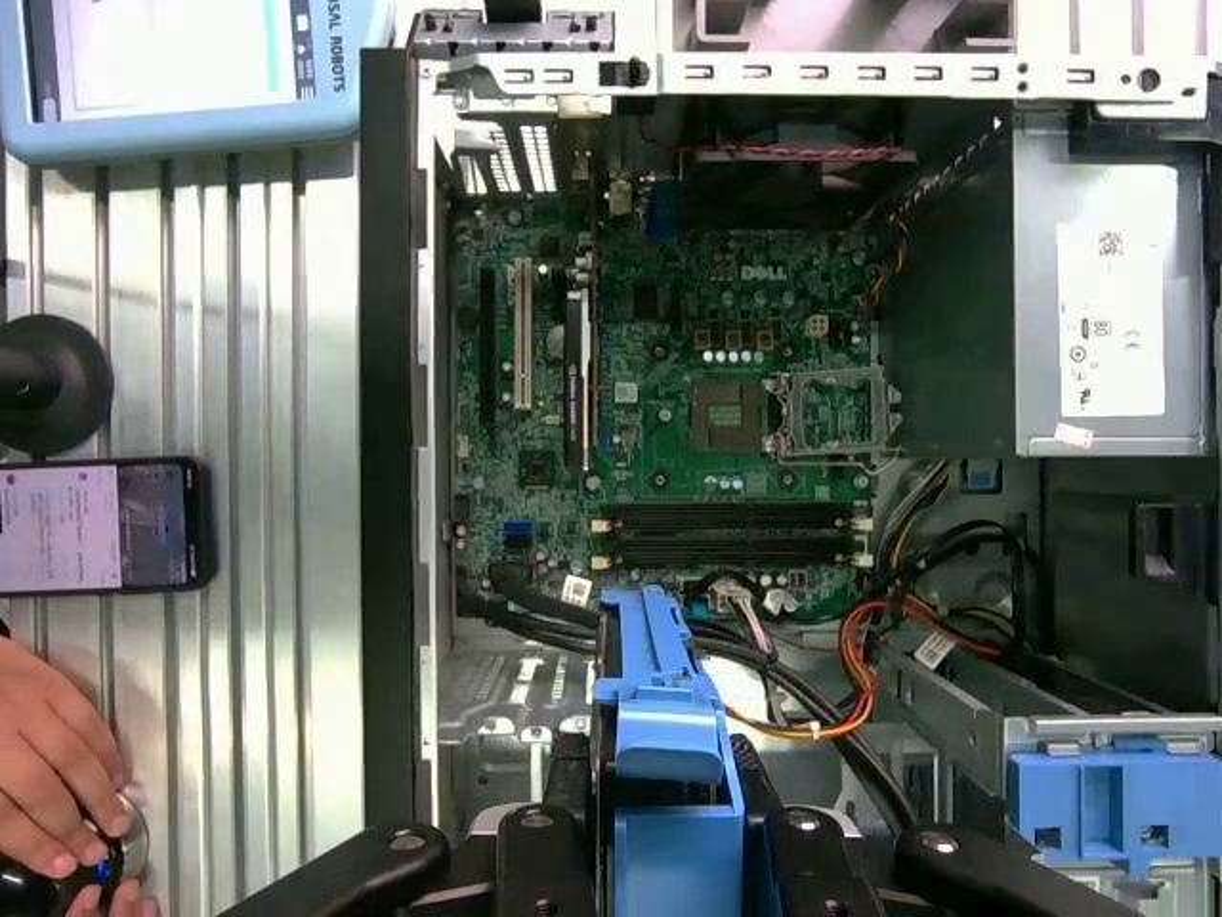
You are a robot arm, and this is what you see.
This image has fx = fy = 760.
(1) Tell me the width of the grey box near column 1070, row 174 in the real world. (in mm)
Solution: Approximately 146 mm.
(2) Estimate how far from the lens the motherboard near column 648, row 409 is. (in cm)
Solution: I'd say 44.3 cm.
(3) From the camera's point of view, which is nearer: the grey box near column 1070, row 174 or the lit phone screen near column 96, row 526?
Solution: The grey box is closest.
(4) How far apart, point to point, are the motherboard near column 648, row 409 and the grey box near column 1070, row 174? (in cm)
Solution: My estimate is 23.2 cm.
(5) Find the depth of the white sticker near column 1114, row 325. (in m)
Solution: 0.303 m.
